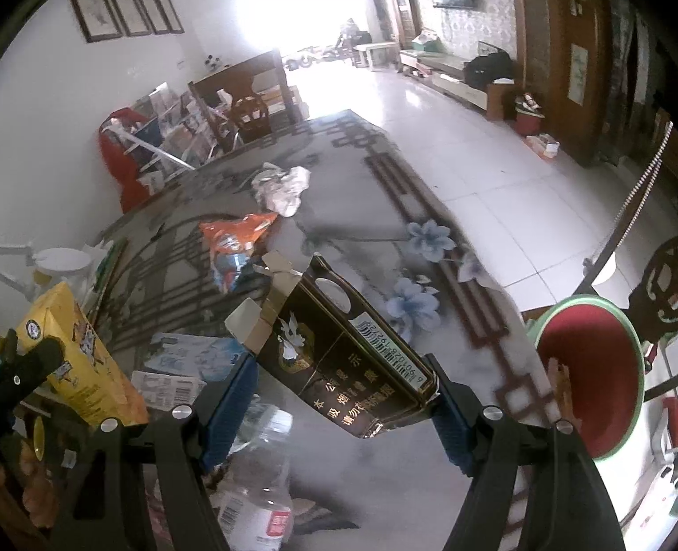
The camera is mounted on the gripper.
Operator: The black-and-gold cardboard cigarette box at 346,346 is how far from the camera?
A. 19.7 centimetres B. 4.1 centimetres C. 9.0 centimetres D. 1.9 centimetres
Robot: C.
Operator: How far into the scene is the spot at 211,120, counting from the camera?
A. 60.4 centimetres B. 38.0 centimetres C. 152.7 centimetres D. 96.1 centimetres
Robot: D.
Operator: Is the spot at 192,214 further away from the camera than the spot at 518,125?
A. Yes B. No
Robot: B.
